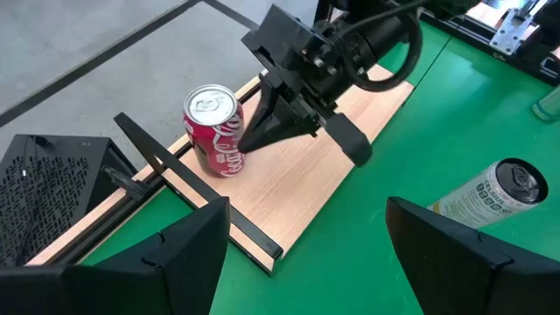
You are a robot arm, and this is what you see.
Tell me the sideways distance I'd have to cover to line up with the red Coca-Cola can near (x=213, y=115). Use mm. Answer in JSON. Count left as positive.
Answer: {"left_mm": 85}
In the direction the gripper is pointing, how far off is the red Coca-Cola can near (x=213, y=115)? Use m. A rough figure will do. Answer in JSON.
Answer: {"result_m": 0.20}
